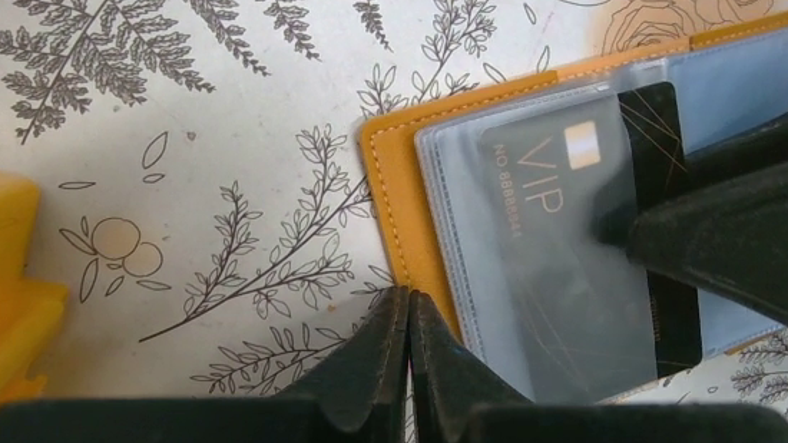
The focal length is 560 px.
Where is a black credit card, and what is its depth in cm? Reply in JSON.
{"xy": [608, 327], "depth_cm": 16.0}
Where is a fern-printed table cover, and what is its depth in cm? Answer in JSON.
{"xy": [185, 48], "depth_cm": 12.5}
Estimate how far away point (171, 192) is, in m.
0.13
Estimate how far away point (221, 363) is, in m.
0.14
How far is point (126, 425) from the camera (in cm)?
3.3
